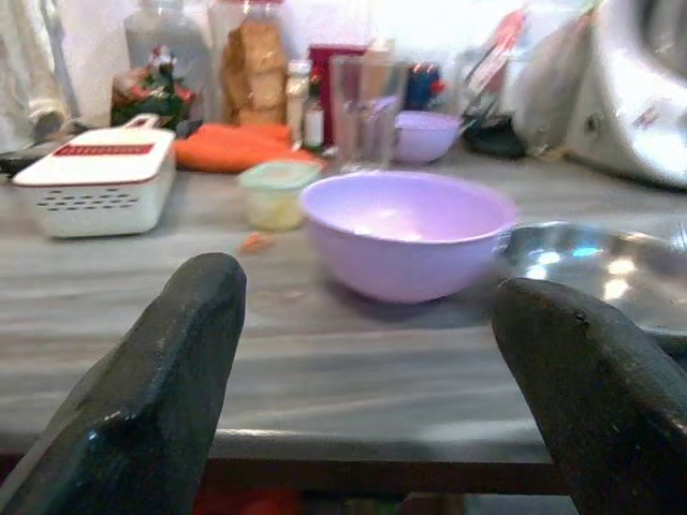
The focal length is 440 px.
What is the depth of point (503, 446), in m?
0.197
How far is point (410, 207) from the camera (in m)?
0.351
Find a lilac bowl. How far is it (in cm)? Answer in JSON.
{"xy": [402, 219], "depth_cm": 35.0}
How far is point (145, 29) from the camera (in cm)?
69.0
